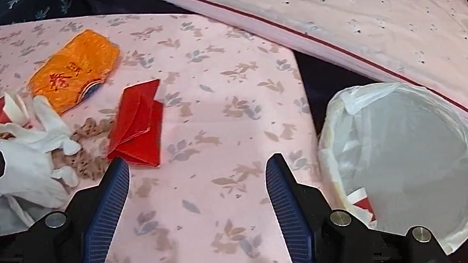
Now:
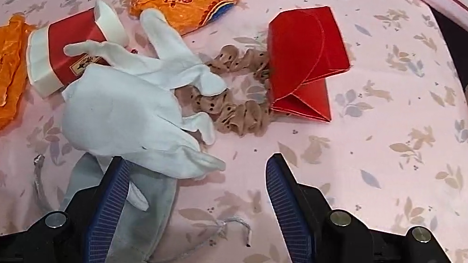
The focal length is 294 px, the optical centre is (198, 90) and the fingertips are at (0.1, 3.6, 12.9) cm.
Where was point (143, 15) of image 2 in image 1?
[34, 101]
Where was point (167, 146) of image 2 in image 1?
[40, 188]
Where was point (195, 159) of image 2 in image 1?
[56, 195]
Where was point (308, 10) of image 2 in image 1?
[141, 84]
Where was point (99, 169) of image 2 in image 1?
[10, 206]
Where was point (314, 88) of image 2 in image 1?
[141, 143]
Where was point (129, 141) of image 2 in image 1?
[19, 185]
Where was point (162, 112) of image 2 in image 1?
[38, 167]
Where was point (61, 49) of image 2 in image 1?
out of view
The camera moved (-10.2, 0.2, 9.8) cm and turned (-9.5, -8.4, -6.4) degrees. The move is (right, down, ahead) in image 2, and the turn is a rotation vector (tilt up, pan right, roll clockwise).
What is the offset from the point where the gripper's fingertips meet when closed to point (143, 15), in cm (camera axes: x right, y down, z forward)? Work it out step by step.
In image 1: (34, 101)
Lens distortion: too large to triangulate
Estimated depth ≈ 23.6 cm
Right of the camera ≈ -4.6 cm
Down from the camera ≈ -6.2 cm
Offset = (right, down, depth) − fingertips = (-4.6, -6.2, 23.6) − (0.1, 3.6, 12.9) = (-4.7, -9.8, 10.7) cm
Is that point where the fingertips would close? no
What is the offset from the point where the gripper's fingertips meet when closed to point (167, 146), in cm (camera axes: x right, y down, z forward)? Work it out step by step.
In image 1: (40, 188)
Lens distortion: too large to triangulate
Estimated depth ≈ 17.0 cm
Right of the camera = (x − centre x) × depth / focal length = (167 − 198) × 17.0 / 294 = -1.8 cm
Down from the camera = (y − centre y) × depth / focal length = (146 − 90) × 17.0 / 294 = 3.2 cm
Offset = (right, down, depth) − fingertips = (-1.8, 3.2, 17.0) − (0.1, 3.6, 12.9) = (-1.9, -0.4, 4.1) cm
Is that point where the fingertips would close? no
